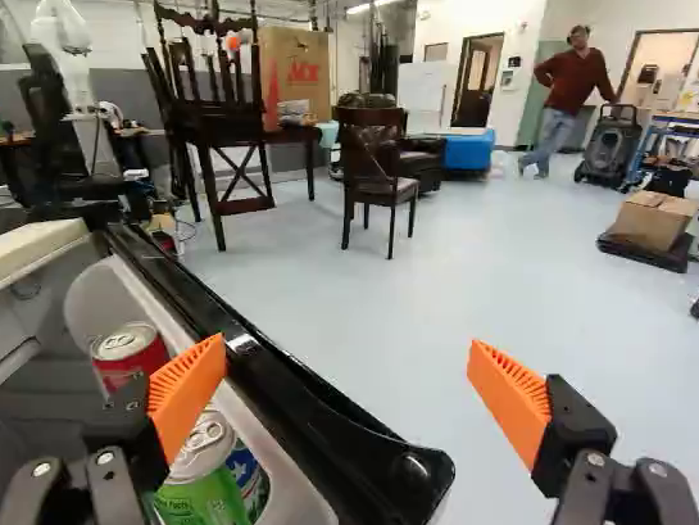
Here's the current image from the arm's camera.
0.48 m: is the spot at <603, 402> farther than that from the camera?
a: No b: Yes
b
How far away does the spot at <54, 218> sit from the point where this was shot?
a: 0.36 m b: 0.68 m
a
If I'm looking through this camera, how far away is the spot at <434, 50>?
a: 7.18 m b: 13.31 m
a
Find the distance between the spot at <459, 358> and the camera.
a: 2.60 m b: 1.26 m
b
Give me the range from the camera to the spot at <261, 223>.
a: 7.49 m b: 2.68 m c: 4.48 m d: 12.53 m
b
For this image, determine the depth of the spot at <661, 85>.
a: 1.04 m b: 1.80 m c: 5.38 m d: 3.11 m
c
